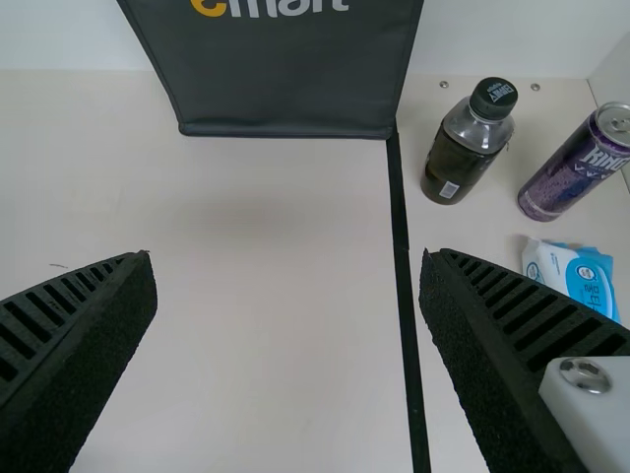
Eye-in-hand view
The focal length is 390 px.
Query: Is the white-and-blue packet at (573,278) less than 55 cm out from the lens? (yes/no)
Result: yes
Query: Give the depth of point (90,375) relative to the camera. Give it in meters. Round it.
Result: ~0.08 m
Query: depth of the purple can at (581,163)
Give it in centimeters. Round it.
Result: ~40 cm
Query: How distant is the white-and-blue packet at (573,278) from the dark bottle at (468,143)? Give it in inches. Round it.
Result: ~8 in
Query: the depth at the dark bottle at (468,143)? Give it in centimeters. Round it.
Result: ~40 cm
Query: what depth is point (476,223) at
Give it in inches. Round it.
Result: ~20 in
